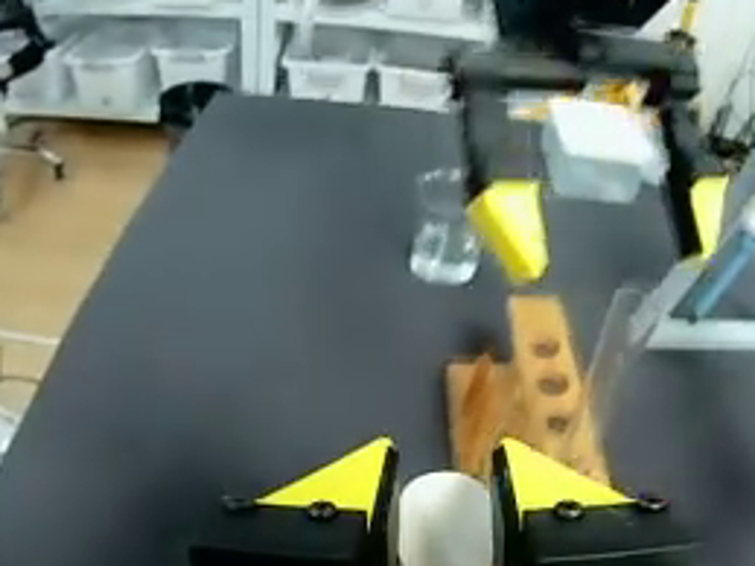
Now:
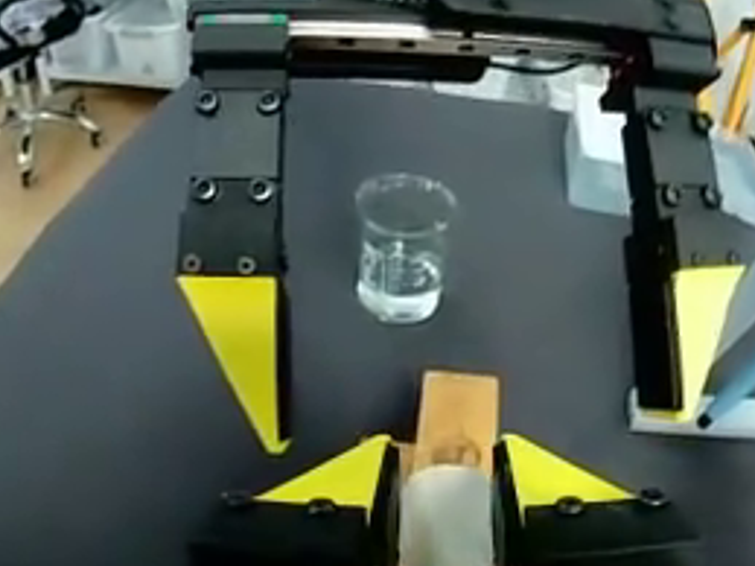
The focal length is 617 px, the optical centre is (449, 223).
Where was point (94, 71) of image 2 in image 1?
[51, 105]
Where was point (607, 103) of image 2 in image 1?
[640, 109]
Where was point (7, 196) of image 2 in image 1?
out of view
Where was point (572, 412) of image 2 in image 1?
[588, 339]
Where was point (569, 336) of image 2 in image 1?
[574, 288]
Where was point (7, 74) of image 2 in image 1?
out of view
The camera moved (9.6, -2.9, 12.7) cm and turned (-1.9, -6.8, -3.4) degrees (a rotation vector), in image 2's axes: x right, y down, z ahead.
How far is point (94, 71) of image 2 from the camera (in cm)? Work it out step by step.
Match in image 1: (51, 105)
Lens distortion: too large to triangulate
Depth ≈ 202.3 cm
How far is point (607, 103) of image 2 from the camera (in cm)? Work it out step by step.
Match in image 1: (640, 109)
Lens distortion: too large to triangulate
Depth ≈ 16.7 cm
